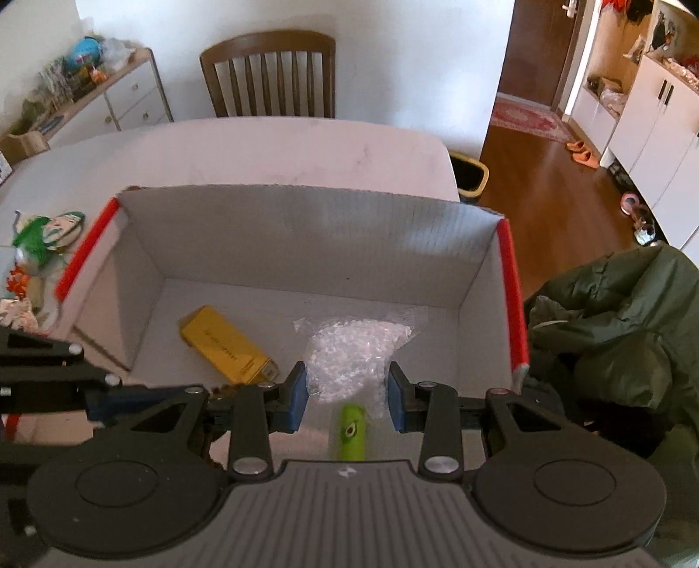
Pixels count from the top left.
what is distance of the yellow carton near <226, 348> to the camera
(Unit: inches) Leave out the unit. 8.3
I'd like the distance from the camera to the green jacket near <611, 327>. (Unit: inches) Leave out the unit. 14.9
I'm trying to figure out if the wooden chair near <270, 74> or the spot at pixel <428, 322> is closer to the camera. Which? spot at pixel <428, 322>
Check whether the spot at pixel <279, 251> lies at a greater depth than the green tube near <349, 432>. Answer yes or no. Yes.
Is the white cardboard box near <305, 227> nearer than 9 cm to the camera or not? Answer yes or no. No.
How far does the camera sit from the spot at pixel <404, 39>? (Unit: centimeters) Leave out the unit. 80.9
